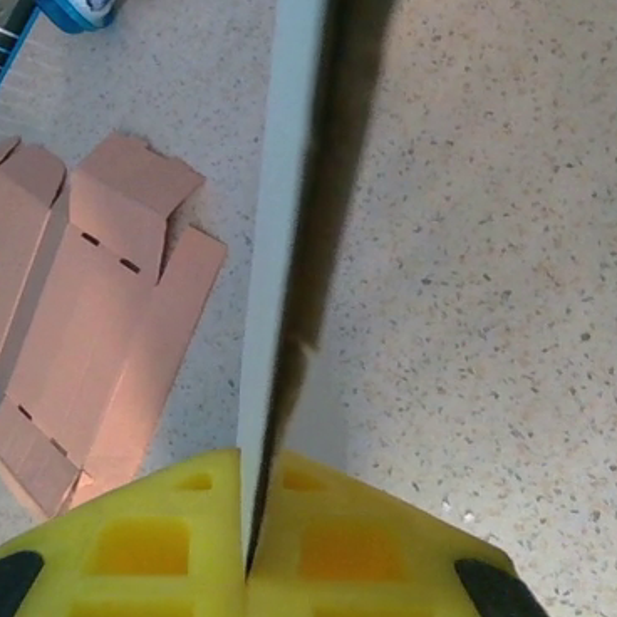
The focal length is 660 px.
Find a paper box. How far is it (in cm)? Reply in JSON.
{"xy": [108, 319], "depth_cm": 44.8}
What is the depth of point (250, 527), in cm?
6.7
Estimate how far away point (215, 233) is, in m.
0.414
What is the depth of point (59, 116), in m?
0.552
